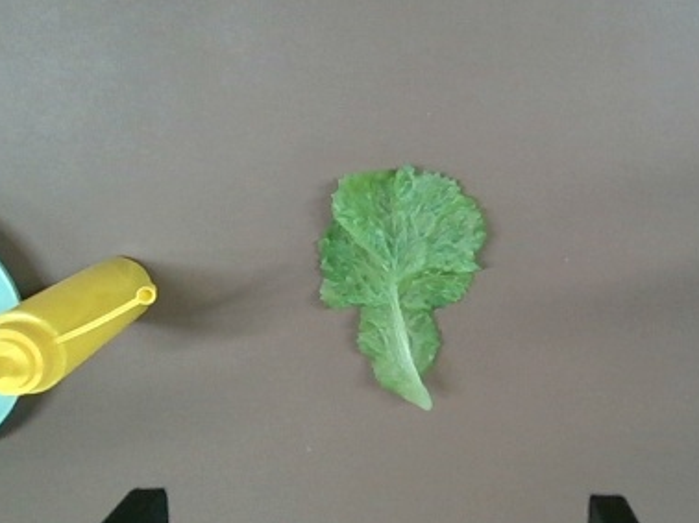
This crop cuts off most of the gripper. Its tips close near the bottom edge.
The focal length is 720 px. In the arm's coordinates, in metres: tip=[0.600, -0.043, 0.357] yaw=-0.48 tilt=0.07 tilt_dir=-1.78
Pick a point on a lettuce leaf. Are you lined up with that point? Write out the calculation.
Lettuce leaf: pixel (400, 265)
Spot straight below the gripper: (402, 247)
Error right in the picture ≈ -0.002 m
Error up in the picture ≈ -0.012 m
Picture right, in the arm's axes = (cos(yaw), sin(yaw)) = (cos(-0.48), sin(-0.48)) = (0.887, -0.462)
Picture up, in the arm's axes = (-sin(yaw), cos(yaw)) = (0.462, 0.887)
Move = error right × picture right + error up × picture up = -0.002 × (0.887, -0.462) + (-0.012) × (0.462, 0.887) = (-0.007, -0.010) m
Goal = tip + move = (0.600, -0.043) + (-0.007, -0.010) = (0.593, -0.053) m
Distance to move = √((-0.007)² + (-0.010)²) = 0.012 m
Lined up (within 0.02 m)? 0.012 < 0.02, so yes
